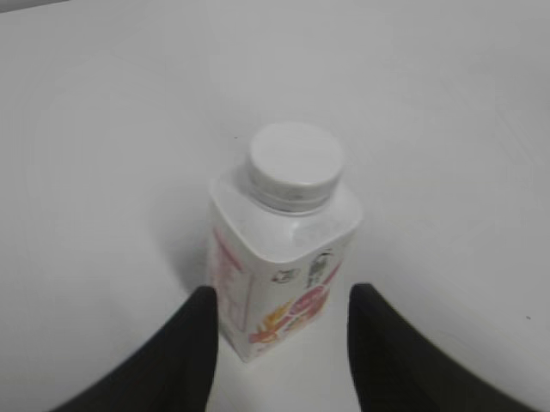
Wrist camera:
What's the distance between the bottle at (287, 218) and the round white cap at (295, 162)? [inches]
Best guess: 0.9 inches.
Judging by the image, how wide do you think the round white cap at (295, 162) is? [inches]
I'd put it at 1.4 inches.
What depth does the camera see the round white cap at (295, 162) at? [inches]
6.3 inches, roughly.
